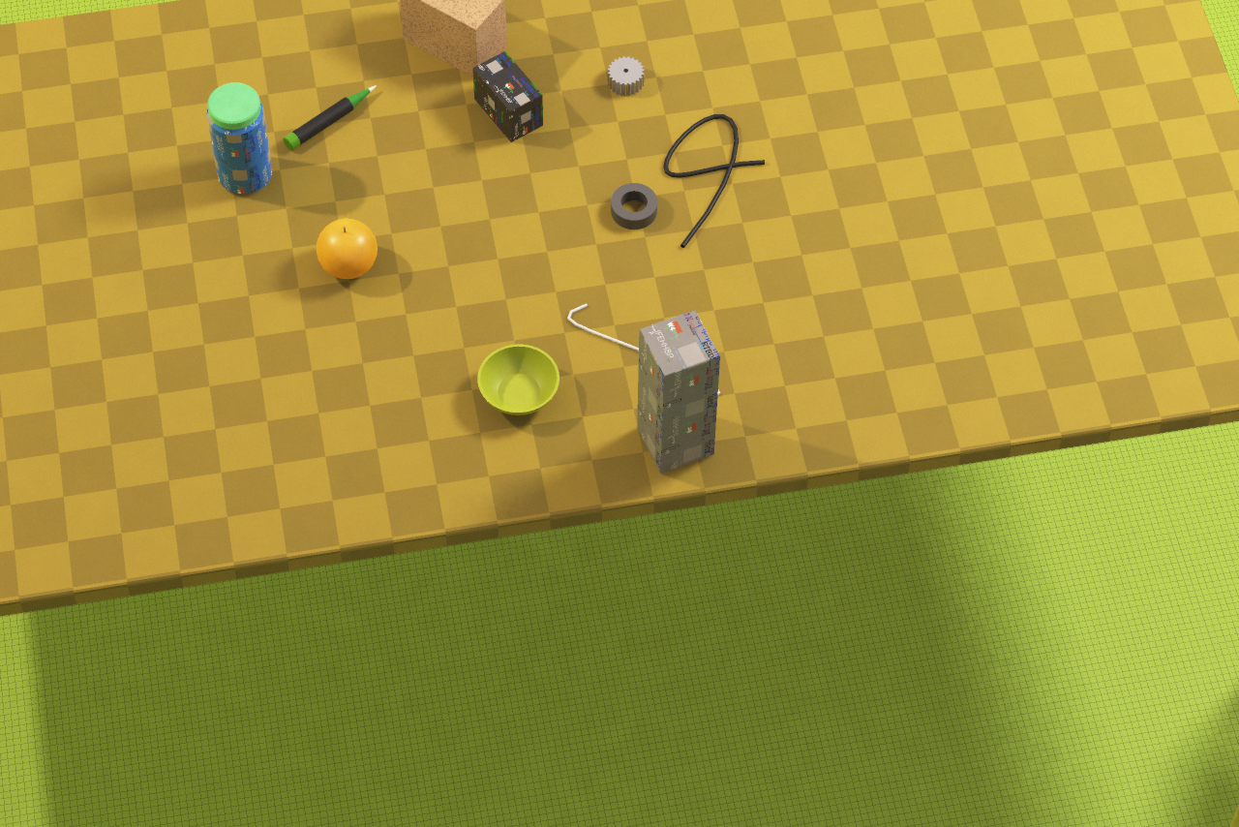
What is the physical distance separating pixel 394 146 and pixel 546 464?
497 mm

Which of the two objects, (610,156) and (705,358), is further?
(610,156)

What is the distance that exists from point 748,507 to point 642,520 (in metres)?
0.153

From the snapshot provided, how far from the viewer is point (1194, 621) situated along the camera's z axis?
13.688 ft

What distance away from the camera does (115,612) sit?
4.168 m

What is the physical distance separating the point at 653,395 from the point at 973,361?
1.380ft

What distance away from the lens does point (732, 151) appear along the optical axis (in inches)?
144.93

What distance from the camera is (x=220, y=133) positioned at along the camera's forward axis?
354.5cm

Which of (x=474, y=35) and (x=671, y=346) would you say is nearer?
(x=671, y=346)

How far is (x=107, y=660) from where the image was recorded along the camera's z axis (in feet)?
13.540

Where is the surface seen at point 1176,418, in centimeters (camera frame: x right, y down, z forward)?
(64.6, 0.6, 348.0)

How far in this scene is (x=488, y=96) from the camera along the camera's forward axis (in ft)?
12.068

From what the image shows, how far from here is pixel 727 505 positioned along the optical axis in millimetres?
4268

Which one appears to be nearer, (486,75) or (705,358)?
(705,358)

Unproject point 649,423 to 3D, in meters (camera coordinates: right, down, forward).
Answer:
(0.033, 0.012, 3.403)

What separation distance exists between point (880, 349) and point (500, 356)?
17.56 inches

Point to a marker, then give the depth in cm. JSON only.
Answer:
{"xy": [324, 119], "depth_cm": 368.6}

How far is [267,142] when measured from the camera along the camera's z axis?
3605mm
